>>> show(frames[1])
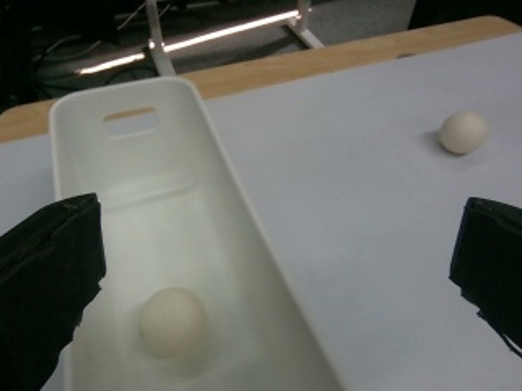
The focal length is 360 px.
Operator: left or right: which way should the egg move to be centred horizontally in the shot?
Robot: Right.
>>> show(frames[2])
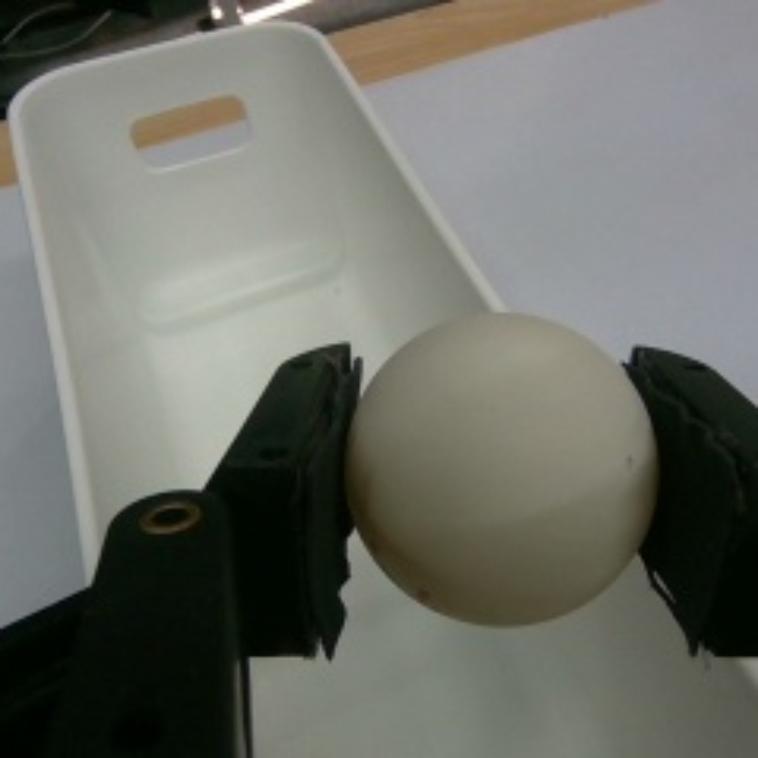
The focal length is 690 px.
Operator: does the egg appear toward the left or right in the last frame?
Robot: Right.
